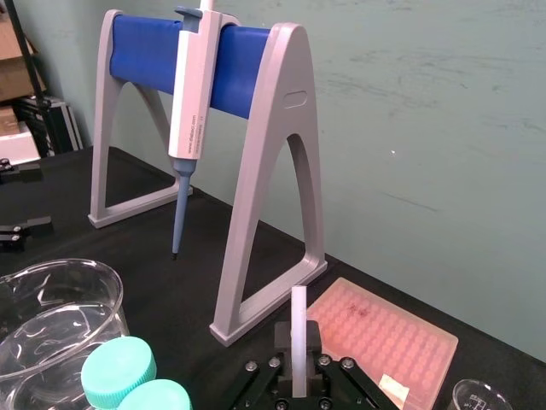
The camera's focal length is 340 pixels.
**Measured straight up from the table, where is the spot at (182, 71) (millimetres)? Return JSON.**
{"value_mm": 233}

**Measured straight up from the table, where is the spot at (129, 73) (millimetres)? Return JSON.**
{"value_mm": 210}

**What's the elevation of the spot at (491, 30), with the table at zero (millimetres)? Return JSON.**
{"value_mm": 266}

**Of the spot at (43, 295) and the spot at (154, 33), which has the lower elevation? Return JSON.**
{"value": "spot at (43, 295)"}

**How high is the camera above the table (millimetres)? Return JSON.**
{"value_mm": 279}

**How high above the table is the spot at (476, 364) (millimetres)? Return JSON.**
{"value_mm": 0}

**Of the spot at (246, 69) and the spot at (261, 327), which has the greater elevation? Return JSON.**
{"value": "spot at (246, 69)"}

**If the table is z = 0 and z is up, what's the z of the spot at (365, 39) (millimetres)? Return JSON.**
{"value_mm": 241}

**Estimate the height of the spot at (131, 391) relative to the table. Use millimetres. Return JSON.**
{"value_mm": 124}

